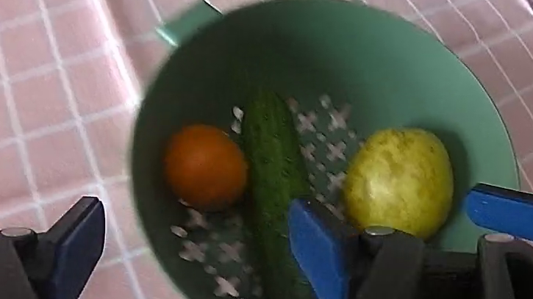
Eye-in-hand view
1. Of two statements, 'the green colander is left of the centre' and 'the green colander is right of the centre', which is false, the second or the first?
the first
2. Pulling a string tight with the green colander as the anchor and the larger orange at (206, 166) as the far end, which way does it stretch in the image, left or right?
left
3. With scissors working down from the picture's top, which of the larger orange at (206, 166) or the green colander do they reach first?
the green colander
